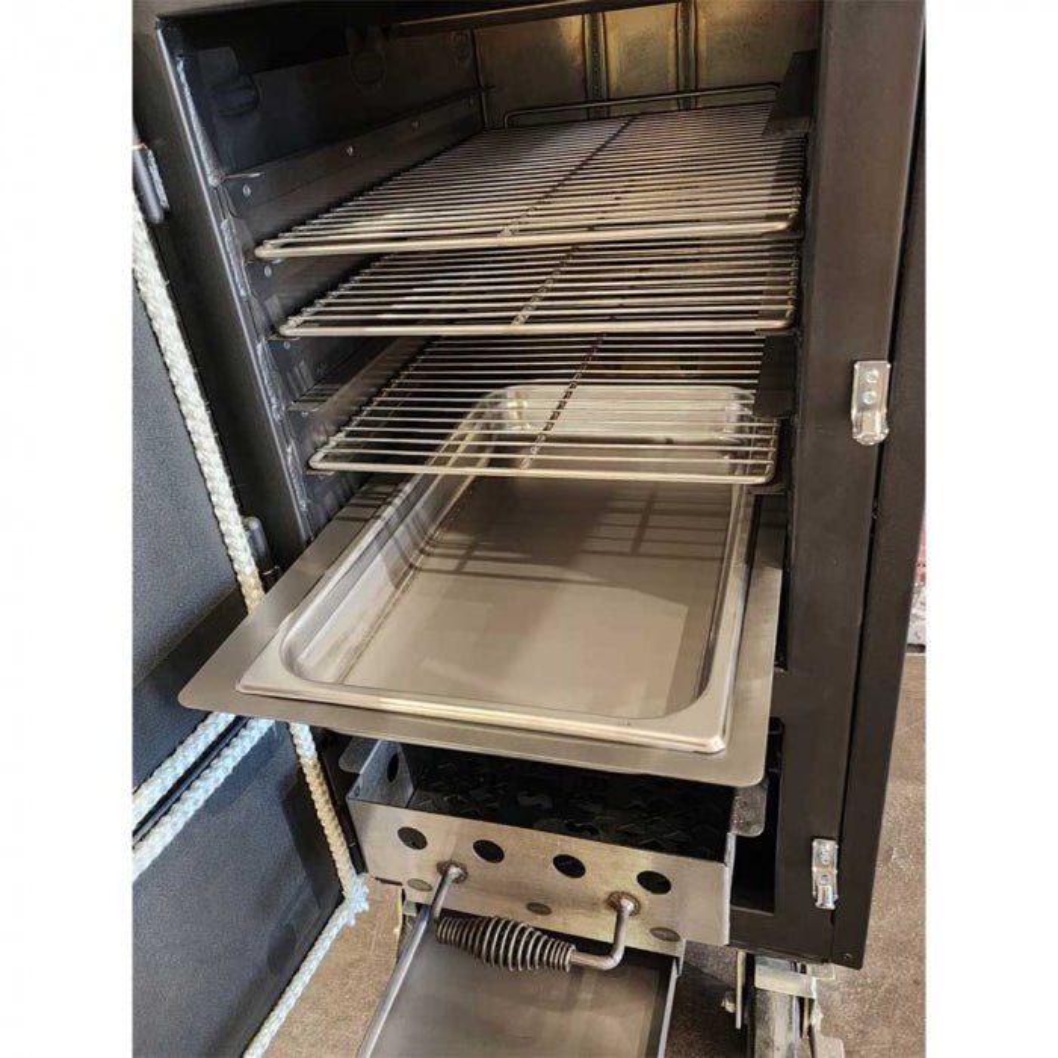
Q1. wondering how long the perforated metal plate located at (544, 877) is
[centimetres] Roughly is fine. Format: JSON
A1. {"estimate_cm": 28}

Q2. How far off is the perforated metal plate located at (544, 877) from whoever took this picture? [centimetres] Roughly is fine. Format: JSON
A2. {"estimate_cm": 82}

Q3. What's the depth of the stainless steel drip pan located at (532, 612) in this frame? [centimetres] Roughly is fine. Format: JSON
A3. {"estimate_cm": 81}

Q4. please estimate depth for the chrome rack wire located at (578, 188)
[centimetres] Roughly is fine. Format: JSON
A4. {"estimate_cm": 81}

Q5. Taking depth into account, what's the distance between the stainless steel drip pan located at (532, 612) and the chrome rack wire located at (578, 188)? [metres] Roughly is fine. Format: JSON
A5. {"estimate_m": 0.31}

